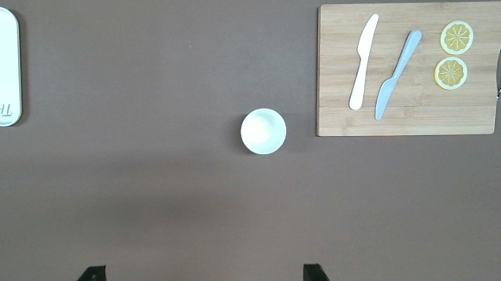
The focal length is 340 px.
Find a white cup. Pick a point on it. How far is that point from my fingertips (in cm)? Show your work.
Where the fingertips would meet: pixel (204, 270), depth: about 16.4 cm
White cup: pixel (264, 126), depth: about 61.4 cm
Forward = object depth - fingertip depth = 61.4 - 16.4 = 45.0 cm
Right of the fingertips: about 7.9 cm
Down from the fingertips: about -10.1 cm
Straight-line distance = sqrt(forward^2 + right^2 + down^2) = sqrt(45.0^2 + 7.9^2 + (-10.1)^2) = 46.8 cm
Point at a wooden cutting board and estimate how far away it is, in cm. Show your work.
Position in the image: (421, 108)
Opposite edges: (407, 3), (409, 134)
Apparent size = sqrt((409 - 407)^2 + (134 - 3)^2) = 131 px
Physical size: about 23.9 cm
Distance = focal length * physical size / apparent size = 340 * 23.9 / 131 = 62.0 cm
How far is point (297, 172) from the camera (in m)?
0.649
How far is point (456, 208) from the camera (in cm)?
65.2
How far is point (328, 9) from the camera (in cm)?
60.4
